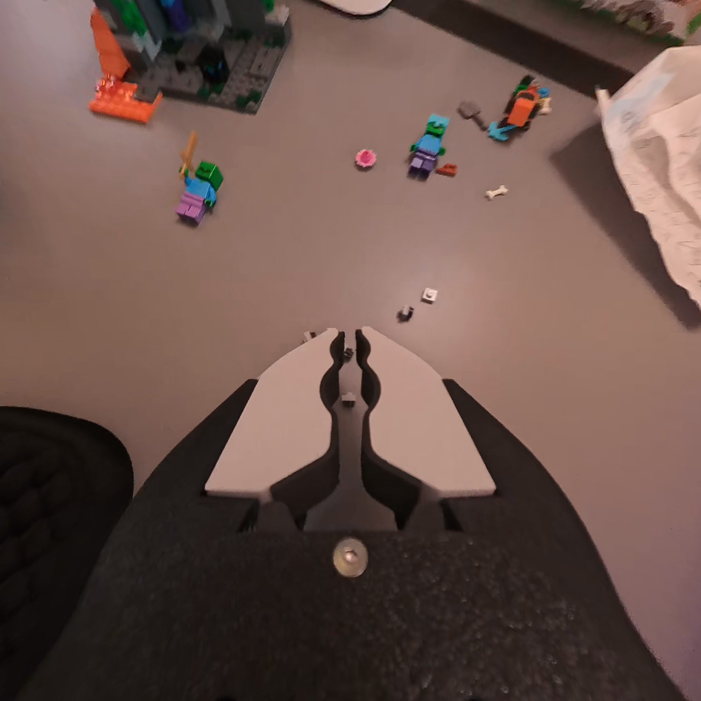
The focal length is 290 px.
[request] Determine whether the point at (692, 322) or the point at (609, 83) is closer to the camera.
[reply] The point at (692, 322)
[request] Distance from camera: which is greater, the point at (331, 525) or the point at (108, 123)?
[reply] The point at (108, 123)
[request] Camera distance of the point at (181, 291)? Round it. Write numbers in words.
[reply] Twenty centimetres
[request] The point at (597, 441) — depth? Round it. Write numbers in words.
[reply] Seventeen centimetres
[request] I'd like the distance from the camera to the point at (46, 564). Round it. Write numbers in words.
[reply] Fourteen centimetres
